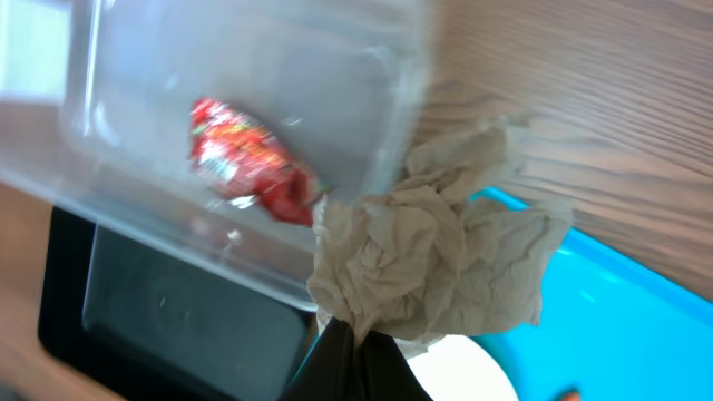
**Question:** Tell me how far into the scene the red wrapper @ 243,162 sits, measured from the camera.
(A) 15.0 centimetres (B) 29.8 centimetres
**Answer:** (B)

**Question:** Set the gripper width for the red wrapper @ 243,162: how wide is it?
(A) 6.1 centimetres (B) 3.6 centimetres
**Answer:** (A)

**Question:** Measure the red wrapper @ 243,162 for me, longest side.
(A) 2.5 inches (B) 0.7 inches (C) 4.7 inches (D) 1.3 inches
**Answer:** (C)

